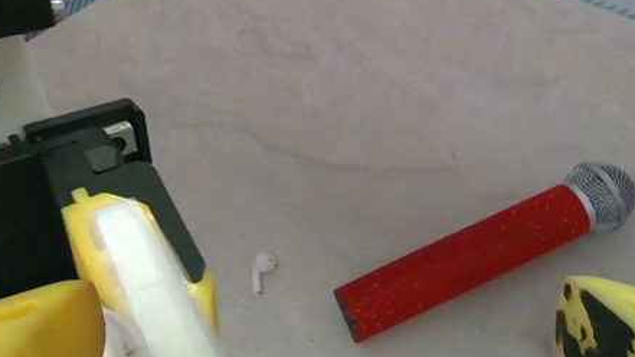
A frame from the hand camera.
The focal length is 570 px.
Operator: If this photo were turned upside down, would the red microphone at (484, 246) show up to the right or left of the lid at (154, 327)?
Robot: Left.
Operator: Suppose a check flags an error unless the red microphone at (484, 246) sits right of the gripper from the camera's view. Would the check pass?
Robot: Yes.
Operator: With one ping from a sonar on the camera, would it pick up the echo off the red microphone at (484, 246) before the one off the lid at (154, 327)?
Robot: No.
